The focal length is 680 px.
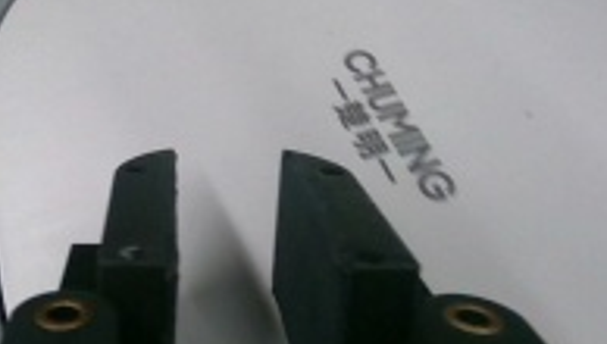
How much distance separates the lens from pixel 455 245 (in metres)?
0.122

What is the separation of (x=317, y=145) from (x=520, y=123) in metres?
0.038

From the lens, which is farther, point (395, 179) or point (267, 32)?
point (267, 32)

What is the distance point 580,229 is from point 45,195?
0.095 m

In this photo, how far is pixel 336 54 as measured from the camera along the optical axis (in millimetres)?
145

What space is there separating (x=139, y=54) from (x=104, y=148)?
25 millimetres

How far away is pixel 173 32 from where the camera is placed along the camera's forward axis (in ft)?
0.483

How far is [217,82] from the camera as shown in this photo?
14.0cm

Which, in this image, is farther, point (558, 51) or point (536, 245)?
point (558, 51)

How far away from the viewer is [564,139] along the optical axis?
13.6 cm

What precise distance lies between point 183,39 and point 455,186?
6.3cm

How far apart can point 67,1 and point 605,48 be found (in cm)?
11.4

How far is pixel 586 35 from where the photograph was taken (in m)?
0.150

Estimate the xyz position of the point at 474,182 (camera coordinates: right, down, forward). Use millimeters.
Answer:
(29, 2, 130)

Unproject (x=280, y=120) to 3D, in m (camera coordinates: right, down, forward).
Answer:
(-0.005, -0.010, 0.136)

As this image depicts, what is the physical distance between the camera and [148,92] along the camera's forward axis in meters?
0.138

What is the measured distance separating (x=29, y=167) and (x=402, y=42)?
0.080 metres

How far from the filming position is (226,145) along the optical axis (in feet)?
0.434

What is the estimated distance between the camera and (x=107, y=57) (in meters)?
0.143

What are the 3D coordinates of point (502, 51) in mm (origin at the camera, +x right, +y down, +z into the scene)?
(39, -24, 147)
